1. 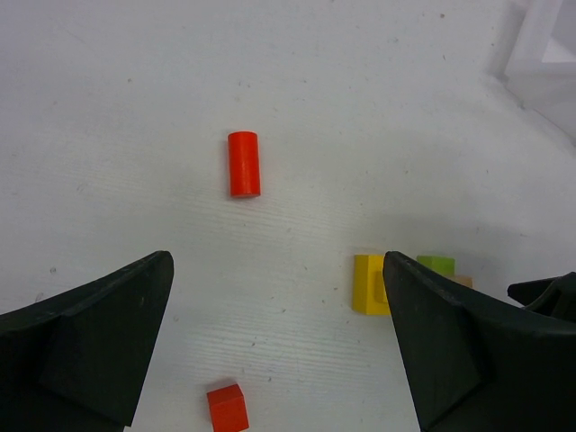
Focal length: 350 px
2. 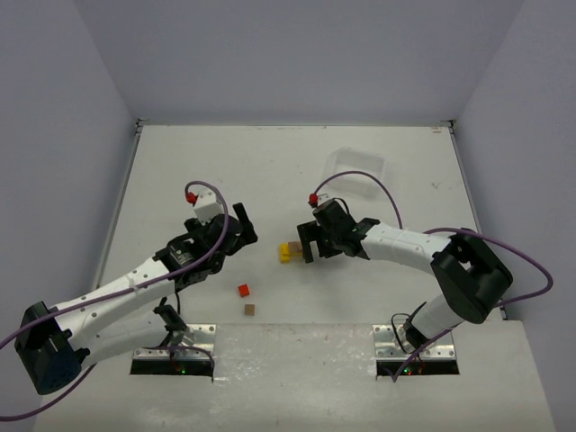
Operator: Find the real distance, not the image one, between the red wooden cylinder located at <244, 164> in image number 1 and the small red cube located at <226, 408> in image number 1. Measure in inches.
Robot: 7.1 in.
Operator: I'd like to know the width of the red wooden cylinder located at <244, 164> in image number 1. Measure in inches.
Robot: 0.9 in.
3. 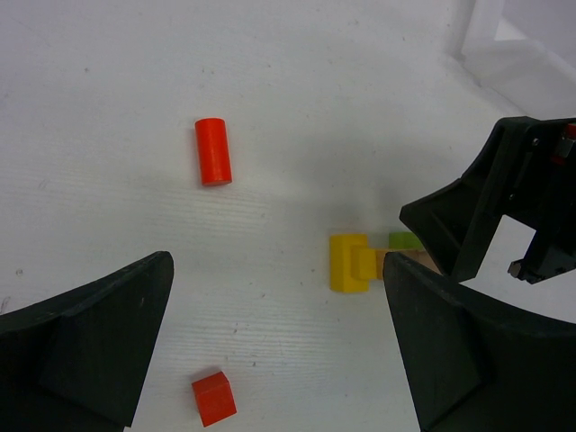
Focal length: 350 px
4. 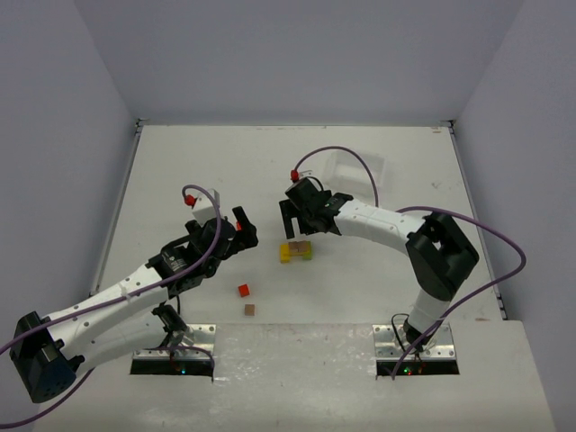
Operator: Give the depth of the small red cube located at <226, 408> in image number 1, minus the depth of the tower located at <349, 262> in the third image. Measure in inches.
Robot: -2.0 in.
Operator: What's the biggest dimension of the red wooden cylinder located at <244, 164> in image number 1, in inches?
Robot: 2.0 in.
